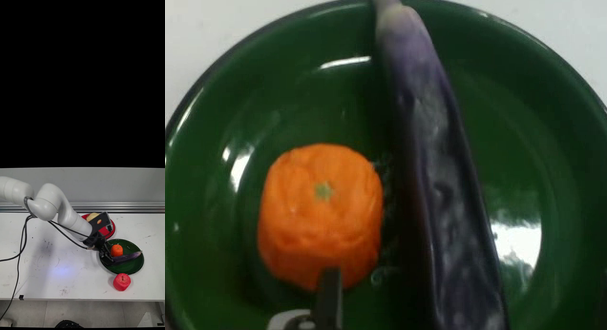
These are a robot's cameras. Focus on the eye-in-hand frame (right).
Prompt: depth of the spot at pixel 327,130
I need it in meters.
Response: Around 0.30 m.

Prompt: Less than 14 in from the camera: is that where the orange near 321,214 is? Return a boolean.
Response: True

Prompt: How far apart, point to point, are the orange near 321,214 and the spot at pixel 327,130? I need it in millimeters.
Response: Around 81 mm.

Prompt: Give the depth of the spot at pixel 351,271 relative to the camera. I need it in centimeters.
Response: Around 25 cm.

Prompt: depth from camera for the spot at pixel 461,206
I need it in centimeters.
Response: Around 25 cm.

